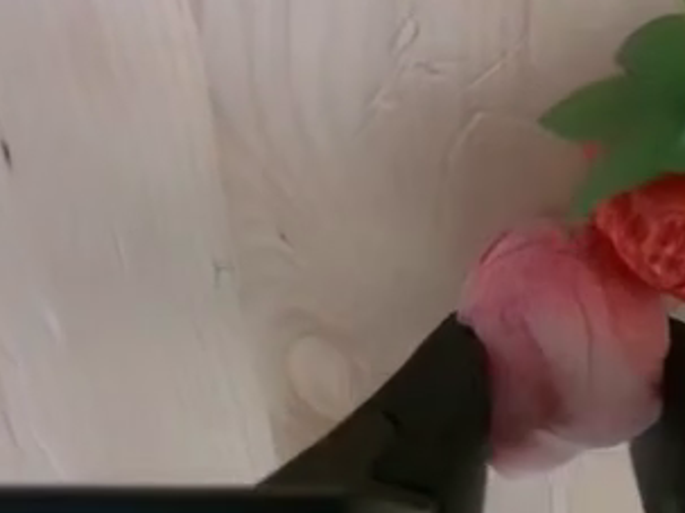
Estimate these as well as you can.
Say the depth of the point at (611,125). Use cm. Number only. Answer: 8.1
In this photo, does the point at (337,168) lie less than 4 cm from the point the shot was taken from? Answer: No
Depth reading at the point at (14,55)? Use cm. Number only. Answer: 10.5
how far apart the point at (337,168) and the point at (611,125)
Use cm. Number only. Answer: 3.6
Compute the depth of the point at (412,290) in camera coordinates. Use cm. Number only. Answer: 10.1
Nearer to camera: the point at (586,96), or the point at (252,369)? Answer: point at (586,96)
